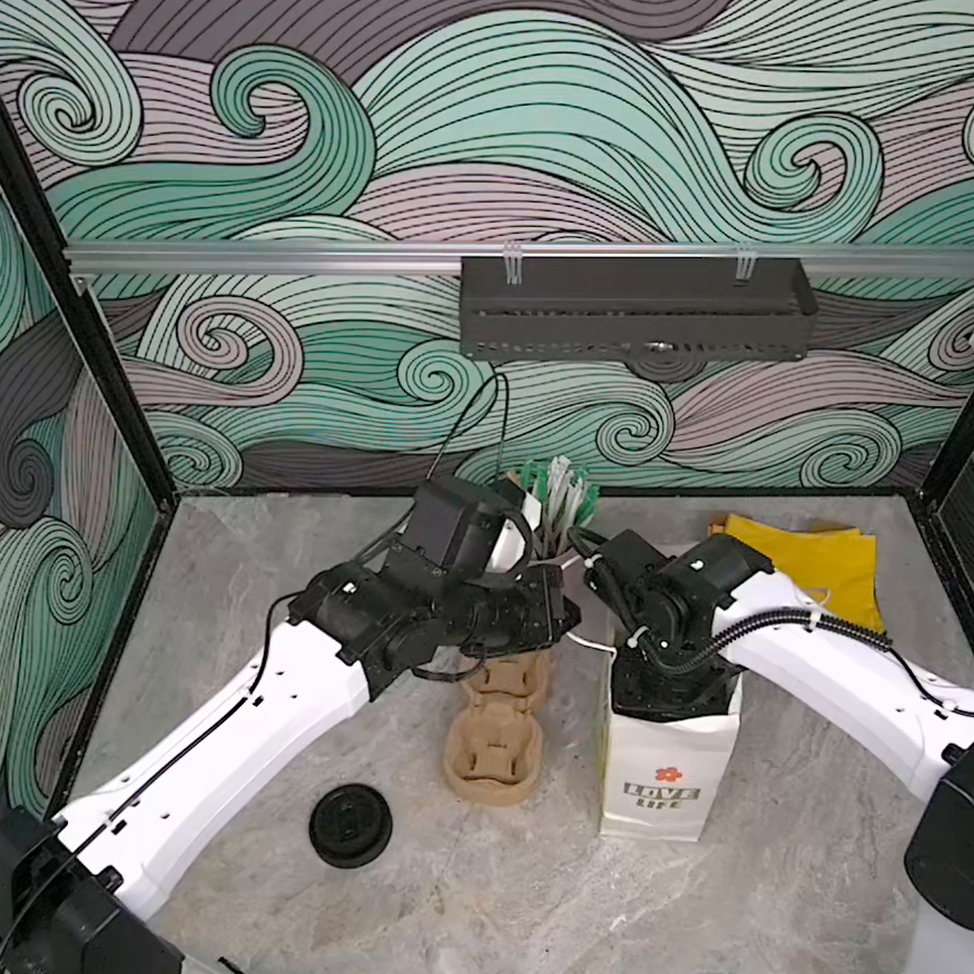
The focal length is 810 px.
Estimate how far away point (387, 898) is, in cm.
85.5
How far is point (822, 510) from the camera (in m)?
1.220
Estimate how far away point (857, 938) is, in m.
0.824
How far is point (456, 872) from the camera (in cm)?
87.2
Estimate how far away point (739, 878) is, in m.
0.875
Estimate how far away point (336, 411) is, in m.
1.177
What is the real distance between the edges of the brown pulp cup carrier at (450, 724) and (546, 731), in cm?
11.0
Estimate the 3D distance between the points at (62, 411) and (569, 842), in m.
0.808
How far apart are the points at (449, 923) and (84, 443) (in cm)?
75.8
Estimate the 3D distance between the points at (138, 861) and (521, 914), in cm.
51.9
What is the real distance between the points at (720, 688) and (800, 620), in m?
0.157
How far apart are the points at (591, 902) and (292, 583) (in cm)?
57.7
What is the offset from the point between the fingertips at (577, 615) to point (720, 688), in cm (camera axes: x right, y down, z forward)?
12.0, 6.0, -4.6
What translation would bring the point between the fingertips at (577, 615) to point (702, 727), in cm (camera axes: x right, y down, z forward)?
10.4, 9.3, -4.8
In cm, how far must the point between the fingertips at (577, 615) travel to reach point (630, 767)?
16.4
